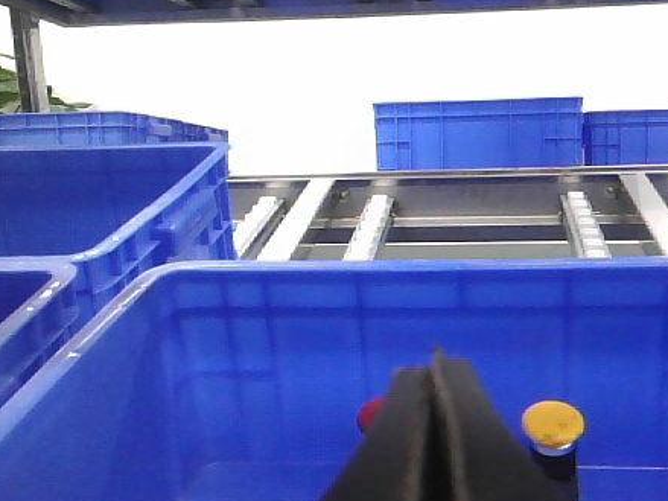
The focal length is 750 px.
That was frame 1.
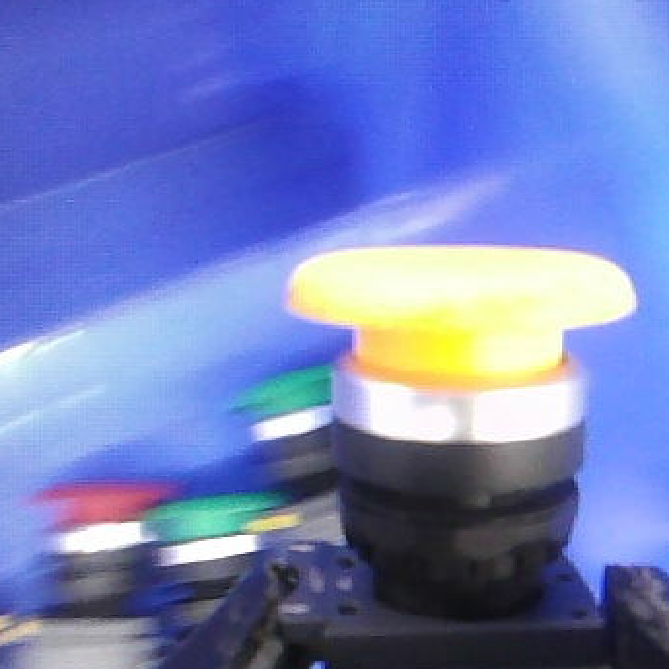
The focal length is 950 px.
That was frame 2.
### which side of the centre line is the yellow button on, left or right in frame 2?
Right

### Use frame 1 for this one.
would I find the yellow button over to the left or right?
Right

